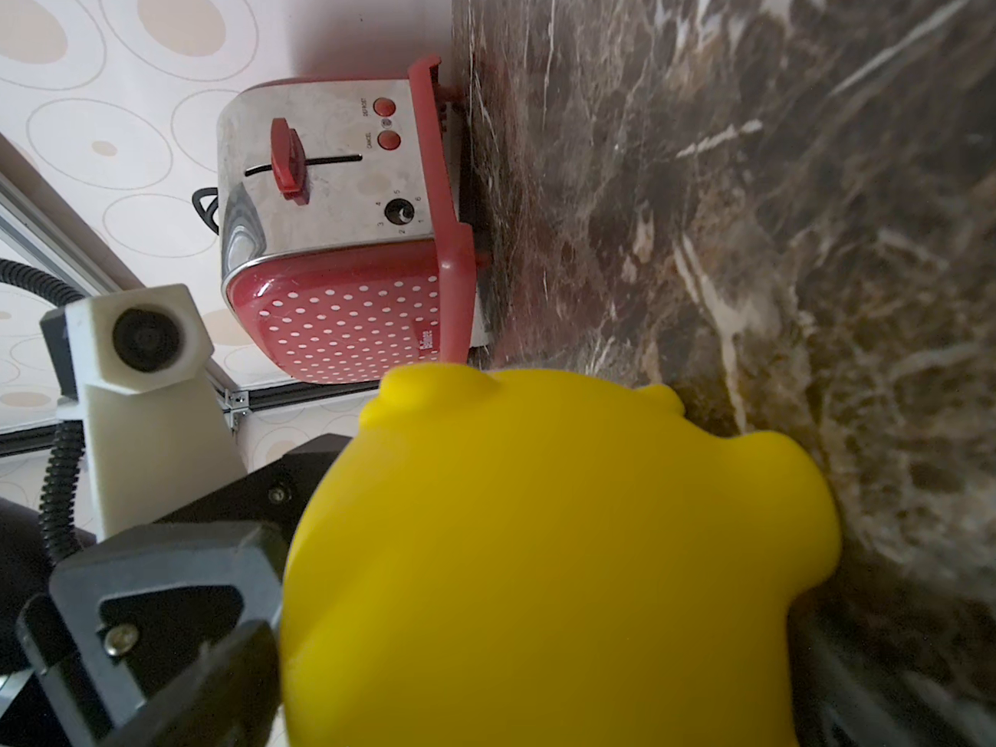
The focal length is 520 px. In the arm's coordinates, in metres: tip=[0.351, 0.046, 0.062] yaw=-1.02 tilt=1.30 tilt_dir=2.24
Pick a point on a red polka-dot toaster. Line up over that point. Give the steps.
Red polka-dot toaster: at (344, 235)
Spot straight below the gripper: (789, 571)
Gap right in the picture ≈ -0.305 m
Gap up in the picture ≈ -0.037 m (as if seen from straight overhead; perspective puts the point's pixel above the landing spot)
Picture right, in the arm's axes = (cos(yaw), sin(yaw)) = (cos(-1.02), sin(-1.02)) = (0.523, -0.852)
Picture up, in the arm's axes = (-sin(yaw), cos(yaw)) = (0.852, 0.523)
Move = gap right · picture right + gap up · picture up = -0.305 · (0.523, -0.852) + (-0.037) · (0.852, 0.523) = (-0.191, 0.241) m
Target = tip + move = (0.351, 0.046) + (-0.191, 0.241) = (0.160, 0.287) m
Length of the move = √((-0.191)² + 0.241²) = 0.308 m
Lined up already (within 0.02 m)? 0.308 ≥ 0.02, so no
